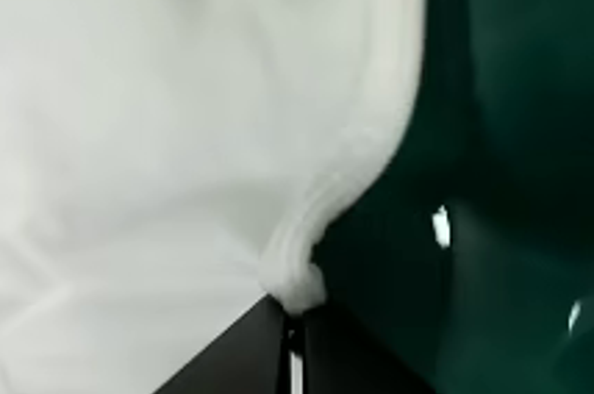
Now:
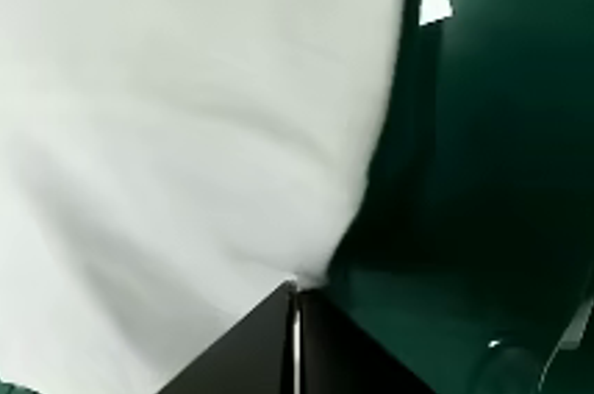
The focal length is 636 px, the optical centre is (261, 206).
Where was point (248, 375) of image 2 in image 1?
on the gripper
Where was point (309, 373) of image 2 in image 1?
on the gripper
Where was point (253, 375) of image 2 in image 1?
on the gripper
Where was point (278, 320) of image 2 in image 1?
on the gripper
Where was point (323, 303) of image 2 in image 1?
on the gripper
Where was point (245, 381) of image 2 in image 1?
on the gripper
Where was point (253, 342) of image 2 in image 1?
on the gripper
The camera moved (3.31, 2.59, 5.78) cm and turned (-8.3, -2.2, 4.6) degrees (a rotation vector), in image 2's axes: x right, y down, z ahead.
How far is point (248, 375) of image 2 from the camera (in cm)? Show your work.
In image 1: it moves with the camera, so can't triangulate
Depth ≈ 11.2 cm
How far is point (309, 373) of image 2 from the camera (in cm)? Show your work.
In image 1: it moves with the camera, so can't triangulate
Depth ≈ 12.6 cm
